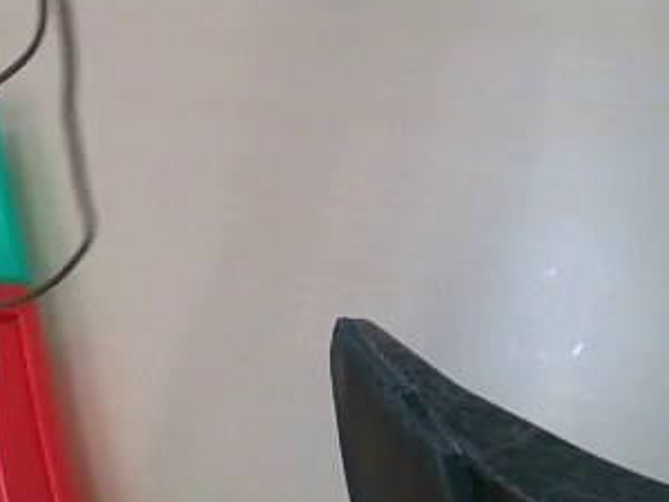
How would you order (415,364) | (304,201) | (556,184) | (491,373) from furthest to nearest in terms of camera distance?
(304,201) > (556,184) > (491,373) > (415,364)

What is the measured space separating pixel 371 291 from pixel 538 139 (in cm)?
8.2

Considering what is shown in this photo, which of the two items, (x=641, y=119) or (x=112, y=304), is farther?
(x=112, y=304)

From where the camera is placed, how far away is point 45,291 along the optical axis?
0.370 metres

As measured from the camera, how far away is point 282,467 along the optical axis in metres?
0.306

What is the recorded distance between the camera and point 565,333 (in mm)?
299

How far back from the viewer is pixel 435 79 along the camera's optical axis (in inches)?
14.04

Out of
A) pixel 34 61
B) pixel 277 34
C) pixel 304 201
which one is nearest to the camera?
pixel 304 201

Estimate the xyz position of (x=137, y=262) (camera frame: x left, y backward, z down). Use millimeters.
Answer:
(84, -362, 5)

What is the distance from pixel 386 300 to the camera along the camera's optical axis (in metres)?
0.322

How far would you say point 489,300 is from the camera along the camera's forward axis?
1.020 feet

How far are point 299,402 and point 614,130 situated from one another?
14.7 centimetres

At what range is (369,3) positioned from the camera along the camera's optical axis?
0.384 m

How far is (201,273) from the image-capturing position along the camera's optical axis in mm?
350

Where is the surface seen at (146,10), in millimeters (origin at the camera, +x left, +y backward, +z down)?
(94, -428, -121)

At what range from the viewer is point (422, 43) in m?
0.366

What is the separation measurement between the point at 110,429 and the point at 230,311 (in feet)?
0.216

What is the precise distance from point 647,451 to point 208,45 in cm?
25.1

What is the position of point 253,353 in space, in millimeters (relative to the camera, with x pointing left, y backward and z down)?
(31, -328, 38)

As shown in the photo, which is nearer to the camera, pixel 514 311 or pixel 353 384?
pixel 353 384

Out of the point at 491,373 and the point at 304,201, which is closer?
the point at 491,373

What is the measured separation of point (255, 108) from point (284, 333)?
107 mm
